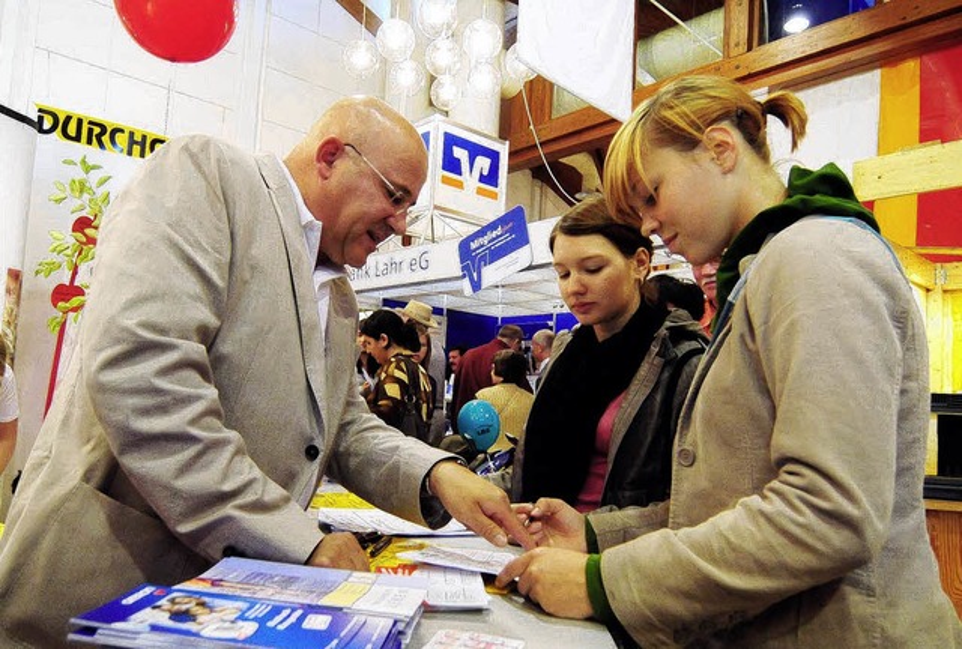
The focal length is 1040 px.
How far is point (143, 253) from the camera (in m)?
1.374
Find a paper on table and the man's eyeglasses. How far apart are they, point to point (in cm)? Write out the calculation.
Paper on table: pixel (384, 523), depth ≈ 187.4 cm
Man's eyeglasses: pixel (390, 188), depth ≈ 171.1 cm
Gap across the image ≈ 58.1 cm
Depth gap = 187.4 − 171.1 = 16.3 cm
Distance = √(gap across the image² + depth gap²) = √(58.1² + 16.3²) = 60.3 cm
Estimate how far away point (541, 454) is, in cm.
196.5
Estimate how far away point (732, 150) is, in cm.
143.1
